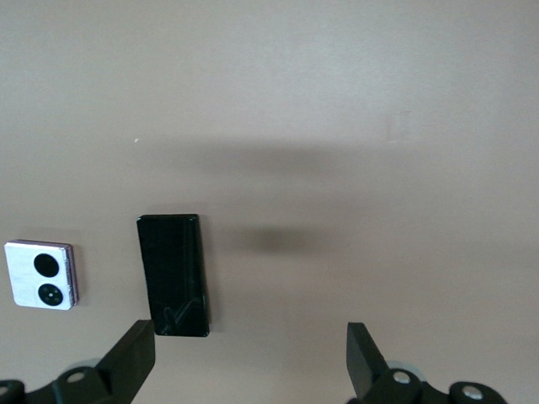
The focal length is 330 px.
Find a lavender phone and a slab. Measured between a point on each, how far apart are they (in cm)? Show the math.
Lavender phone: pixel (42, 275), depth ≈ 39.5 cm
Slab: pixel (173, 273), depth ≈ 38.3 cm
Offset across the image ≈ 16.5 cm
Depth offset = 39.5 - 38.3 = 1.2 cm
Straight-line distance = √(offset across the image² + depth offset²) = √(16.5² + 1.2²) = 16.5 cm
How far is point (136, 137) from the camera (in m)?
0.353
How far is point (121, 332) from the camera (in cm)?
42.5
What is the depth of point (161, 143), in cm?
35.3
